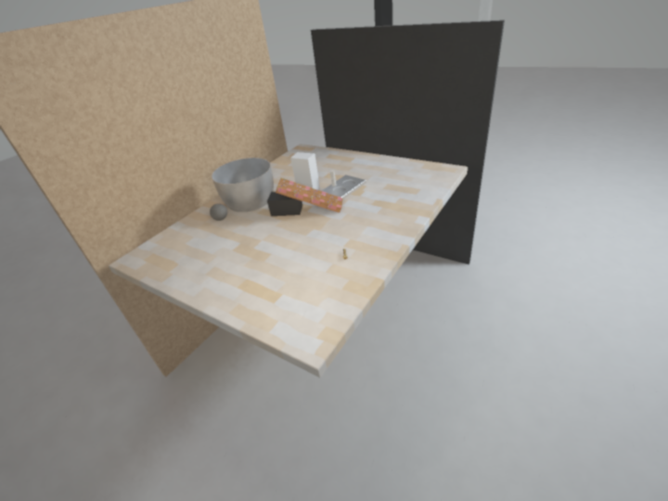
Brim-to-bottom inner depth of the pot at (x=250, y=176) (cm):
11.0
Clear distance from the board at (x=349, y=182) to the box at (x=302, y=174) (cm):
1.8
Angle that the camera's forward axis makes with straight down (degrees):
53
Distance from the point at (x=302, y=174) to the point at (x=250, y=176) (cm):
22.7
